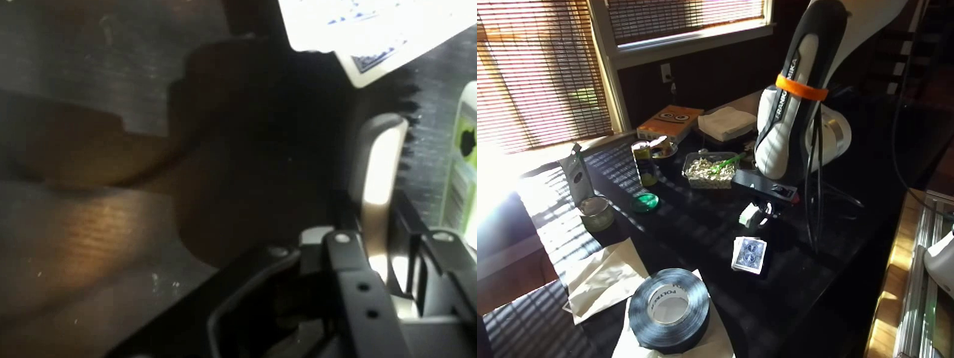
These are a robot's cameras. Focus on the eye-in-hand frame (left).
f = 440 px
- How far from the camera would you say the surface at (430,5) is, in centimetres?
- 15.9 cm
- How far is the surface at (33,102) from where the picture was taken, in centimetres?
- 19.0 cm
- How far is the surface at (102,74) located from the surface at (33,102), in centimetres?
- 3.1 cm
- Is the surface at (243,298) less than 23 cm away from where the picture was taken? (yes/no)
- Yes
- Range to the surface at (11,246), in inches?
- 8.6 in
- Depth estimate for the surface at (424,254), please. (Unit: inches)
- 4.6 in
